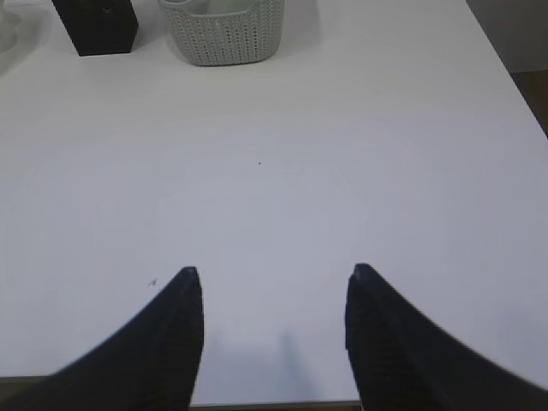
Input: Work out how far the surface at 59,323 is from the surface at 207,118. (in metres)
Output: Approximately 0.256 m.
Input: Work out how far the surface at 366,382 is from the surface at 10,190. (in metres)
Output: Approximately 0.446 m.
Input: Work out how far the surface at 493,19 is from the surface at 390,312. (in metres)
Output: Approximately 1.433 m.
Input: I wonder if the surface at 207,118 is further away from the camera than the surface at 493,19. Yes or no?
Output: No.
